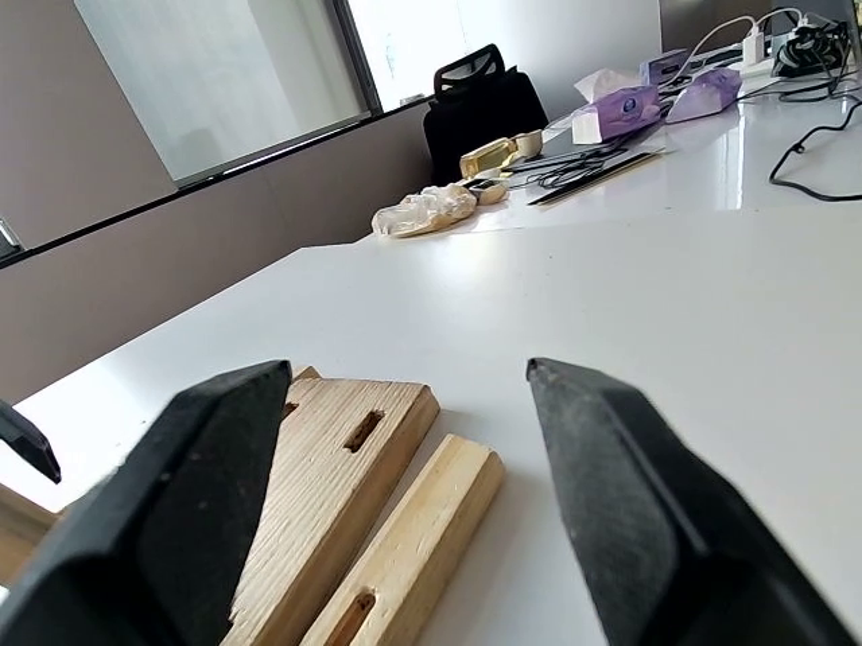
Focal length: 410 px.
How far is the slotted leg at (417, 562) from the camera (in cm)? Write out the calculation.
True size ~ 3.8 cm
Endpoints: (377, 534), (447, 583)
Apparent size = sqrt((447 - 377)**2 + (583 - 534)**2) = 85 px
Distance from the camera = focal length * true size / apparent size = 410 * 3.8 / 85 = 18.3 cm
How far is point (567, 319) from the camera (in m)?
0.337
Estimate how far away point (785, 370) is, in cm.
22.5
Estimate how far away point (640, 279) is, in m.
0.351
